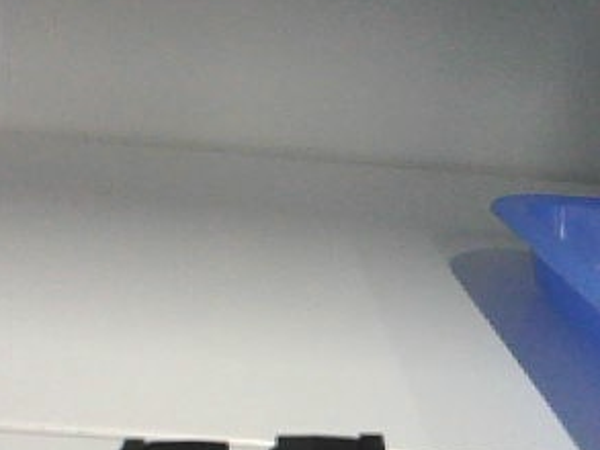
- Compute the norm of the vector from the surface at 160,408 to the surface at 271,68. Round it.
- Approx. 34 centimetres.
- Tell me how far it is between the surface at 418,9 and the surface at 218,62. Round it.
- Approx. 12 centimetres.
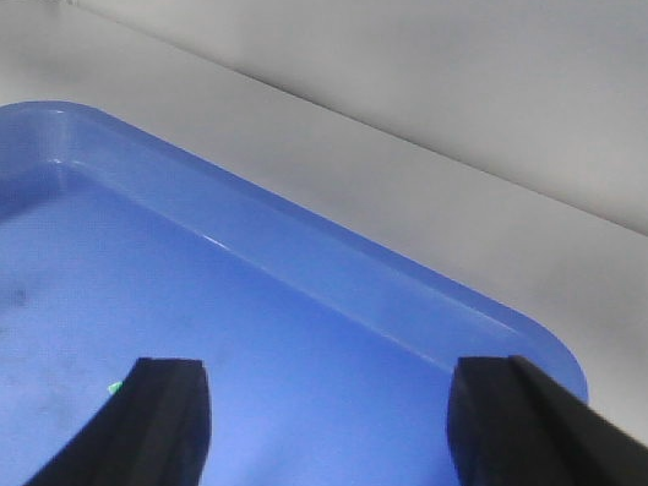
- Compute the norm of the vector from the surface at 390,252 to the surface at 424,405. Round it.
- Approx. 7 centimetres.
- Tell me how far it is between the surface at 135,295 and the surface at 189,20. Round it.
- Approx. 34 centimetres.
